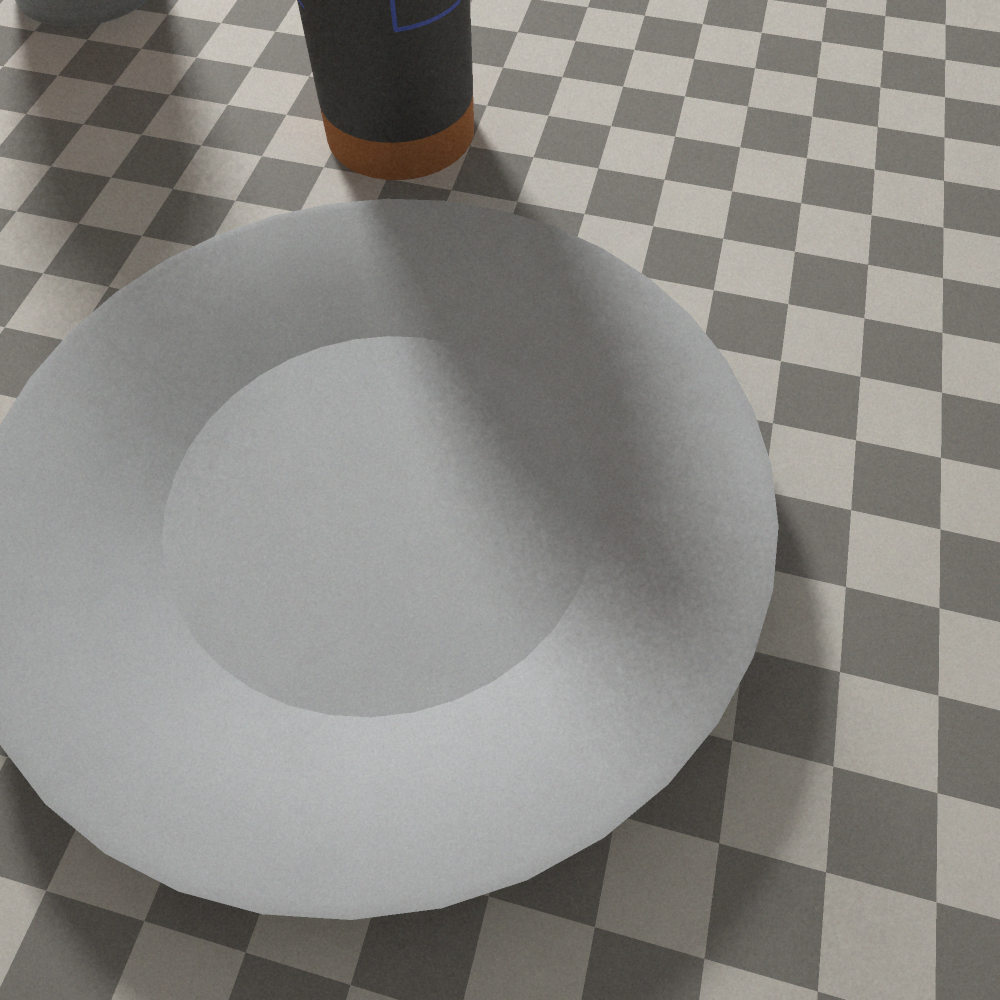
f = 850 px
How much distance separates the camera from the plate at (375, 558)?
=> 21.7 centimetres.
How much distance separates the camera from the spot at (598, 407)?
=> 23.5 centimetres.
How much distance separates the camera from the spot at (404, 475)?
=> 22.9 centimetres.
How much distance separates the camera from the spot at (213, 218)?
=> 28.3 centimetres.
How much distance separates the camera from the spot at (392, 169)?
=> 28.8 centimetres.
